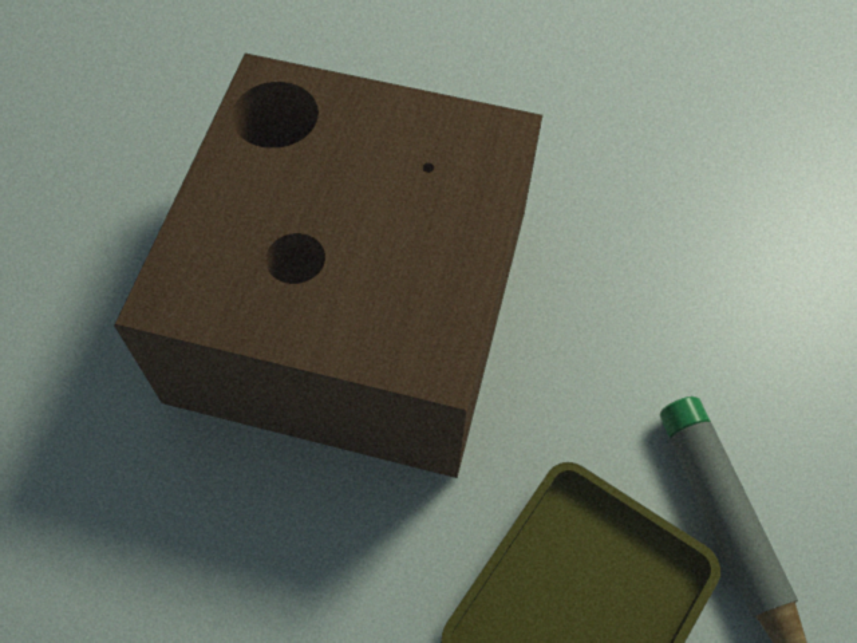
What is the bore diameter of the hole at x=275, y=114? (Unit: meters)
0.033 m.
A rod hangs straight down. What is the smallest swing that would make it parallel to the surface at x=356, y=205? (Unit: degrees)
90 deg.
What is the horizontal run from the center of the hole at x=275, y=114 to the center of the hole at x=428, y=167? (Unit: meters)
0.063 m.
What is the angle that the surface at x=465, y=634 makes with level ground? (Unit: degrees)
0 deg.
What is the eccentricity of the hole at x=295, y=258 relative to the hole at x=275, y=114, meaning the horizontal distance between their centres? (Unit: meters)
0.065 m.
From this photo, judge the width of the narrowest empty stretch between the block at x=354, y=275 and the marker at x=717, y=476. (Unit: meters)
0.070 m.
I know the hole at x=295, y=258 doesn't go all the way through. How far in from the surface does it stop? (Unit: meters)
0.018 m.
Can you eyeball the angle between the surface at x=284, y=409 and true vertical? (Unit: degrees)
0 deg.
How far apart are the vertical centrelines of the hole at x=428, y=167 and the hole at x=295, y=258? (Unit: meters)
0.060 m.
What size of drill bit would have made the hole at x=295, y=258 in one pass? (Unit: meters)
0.021 m.
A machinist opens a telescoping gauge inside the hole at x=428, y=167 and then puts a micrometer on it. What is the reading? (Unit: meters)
0.004 m.
